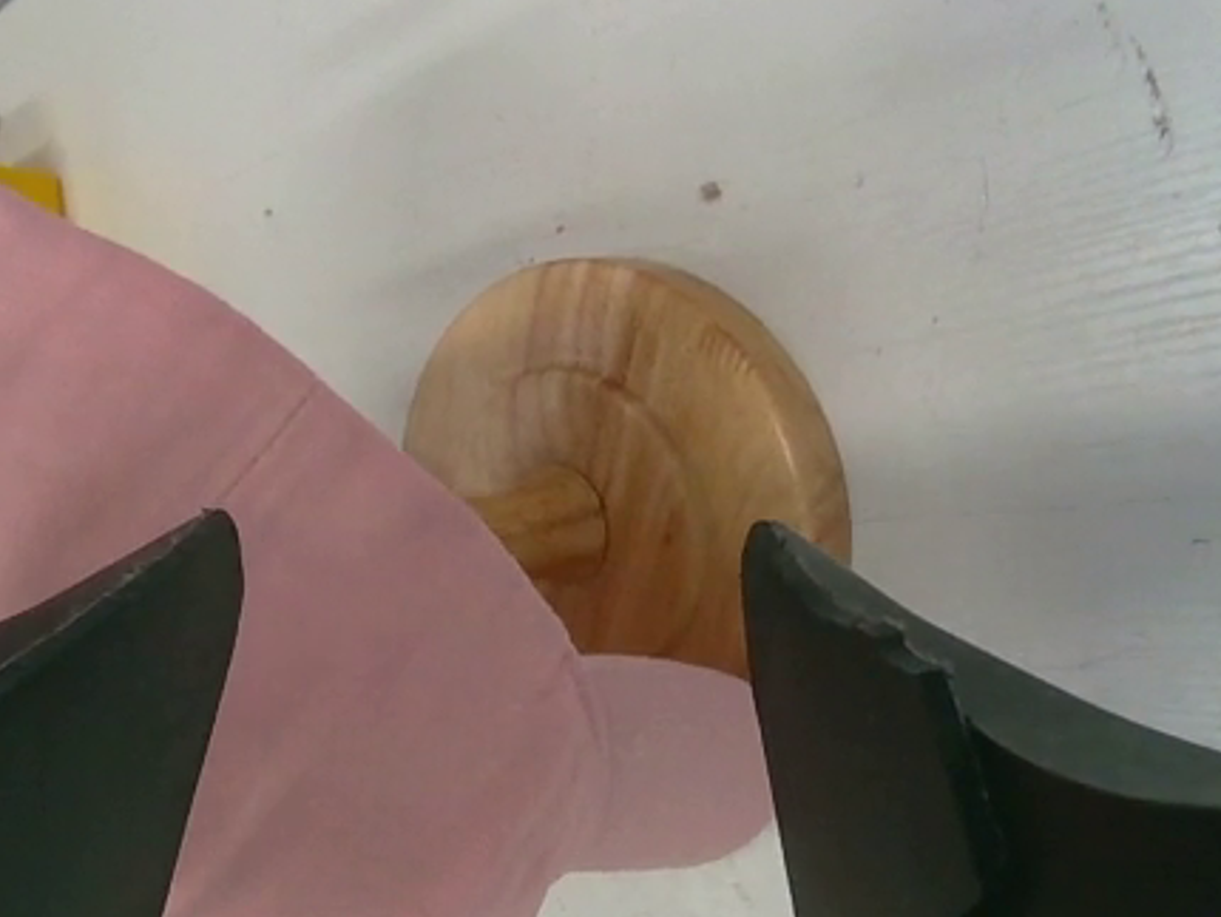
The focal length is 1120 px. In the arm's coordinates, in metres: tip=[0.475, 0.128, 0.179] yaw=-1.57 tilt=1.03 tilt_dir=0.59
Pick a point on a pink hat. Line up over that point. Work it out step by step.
Pink hat: pixel (1, 404)
Spot straight below the gripper: (967, 448)
Offset right in the picture: about -0.062 m
Offset up in the picture: about 0.018 m
Picture right, in the arm's axes = (cos(yaw), sin(yaw)) = (cos(-1.57), sin(-1.57)) = (0.001, -1.000)
Picture up, in the arm's axes = (-sin(yaw), cos(yaw)) = (1.000, 0.001)
Move = offset right * picture right + offset up * picture up = -0.062 * (0.001, -1.000) + 0.018 * (1.000, 0.001) = (0.018, 0.062) m
Goal = tip + move = (0.475, 0.128) + (0.018, 0.062) = (0.493, 0.190) m
Length of the move = sqrt(0.018^2 + 0.062^2) = 0.065 m
Lined up to begin with (within 0.02 m)? 0.065 >= 0.02, so no
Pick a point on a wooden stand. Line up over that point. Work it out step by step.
Wooden stand: pixel (620, 418)
Spot straight below the gripper: (967, 448)
Offset right in the picture: about -0.086 m
Offset up in the picture: about 0.004 m
Picture right, in the arm's axes = (cos(yaw), sin(yaw)) = (cos(-1.57), sin(-1.57)) = (0.001, -1.000)
Picture up, in the arm's axes = (-sin(yaw), cos(yaw)) = (1.000, 0.001)
Move = offset right * picture right + offset up * picture up = -0.086 * (0.001, -1.000) + 0.004 * (1.000, 0.001) = (0.004, 0.086) m
Goal = tip + move = (0.475, 0.128) + (0.004, 0.086) = (0.479, 0.214) m
Length of the move = sqrt(0.004^2 + 0.086^2) = 0.086 m
Lined up to begin with (within 0.02 m)? 0.086 >= 0.02, so no
